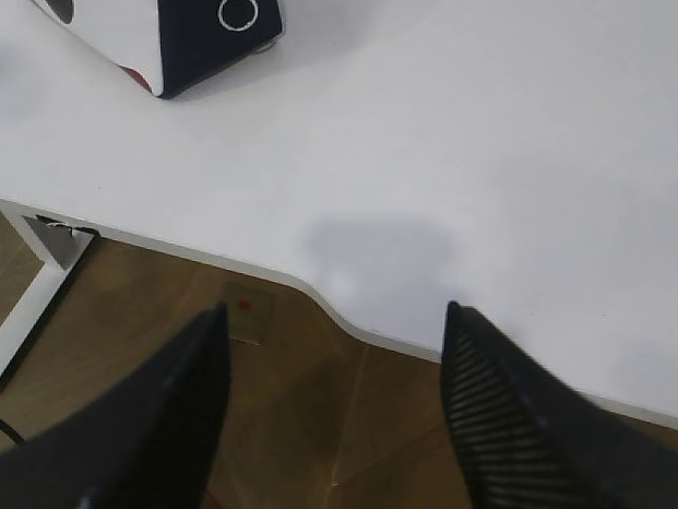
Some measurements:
Estimate how far from the lens the spot at pixel (221, 8) is. Give it in centimeters. Number only.
=> 39.4
how far away is the spot at pixel (165, 71) from the spot at pixel (549, 333)
Give it in centimeters. Number only.
=> 33.8
Depth-wise, which is further back, the spot at pixel (165, 71) or the spot at pixel (377, 387)?
=> spot at pixel (377, 387)
Work out whether the spot at pixel (138, 231) or the spot at pixel (80, 295) is the more distant one.
=> spot at pixel (80, 295)
How far back from the lens is the spot at pixel (549, 333) in centimeters? Number only.
=> 34.4
the camera and the spot at pixel (353, 8) more than 22 cm apart? True or false?
=> true
